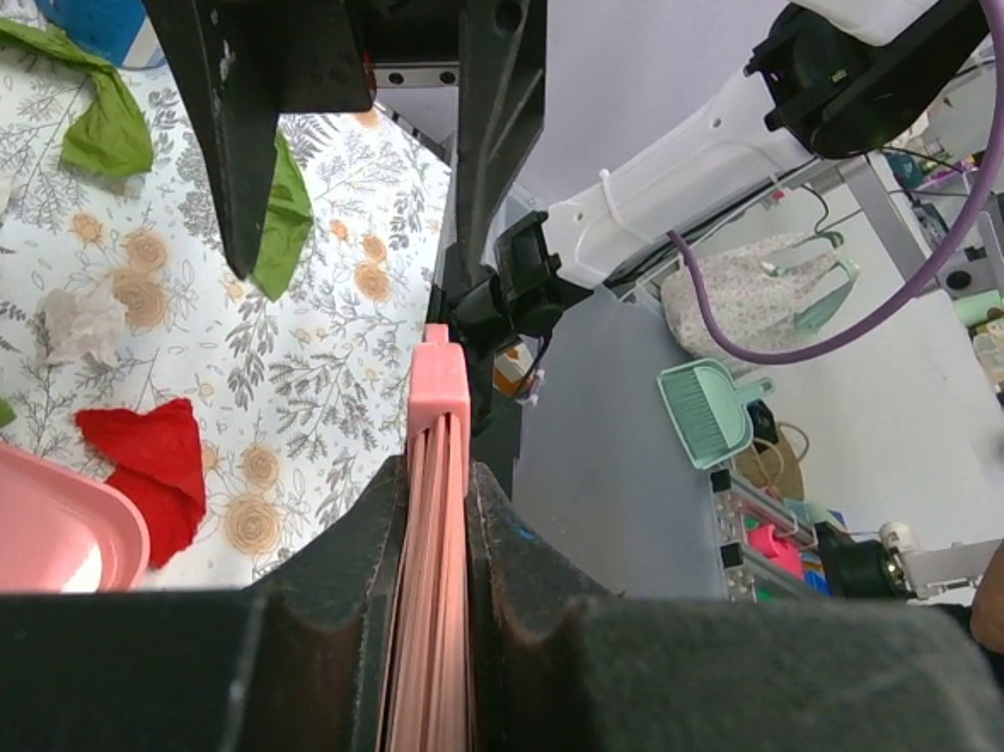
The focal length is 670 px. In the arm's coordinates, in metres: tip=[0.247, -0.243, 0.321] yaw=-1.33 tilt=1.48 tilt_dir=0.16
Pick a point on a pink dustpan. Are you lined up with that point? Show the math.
Pink dustpan: at (5, 522)
Going straight down, the gripper lands at: (68, 666)
Offset right in the picture ≈ -0.051 m
Offset up in the picture ≈ 0.065 m
Picture right, in the arm's axes = (cos(yaw), sin(yaw)) = (cos(-1.33), sin(-1.33)) = (0.238, -0.971)
Picture up, in the arm's axes = (-sin(yaw), cos(yaw)) = (0.971, 0.238)
Move = offset right · picture right + offset up · picture up = -0.051 · (0.238, -0.971) + 0.065 · (0.971, 0.238) = (0.051, 0.065) m
Target = tip + move = (0.247, -0.243) + (0.051, 0.065) = (0.298, -0.178) m
Distance to move = √(0.051² + 0.065²) = 0.083 m
Lined up (within 0.02 m)? 0.083 ≥ 0.02, so no
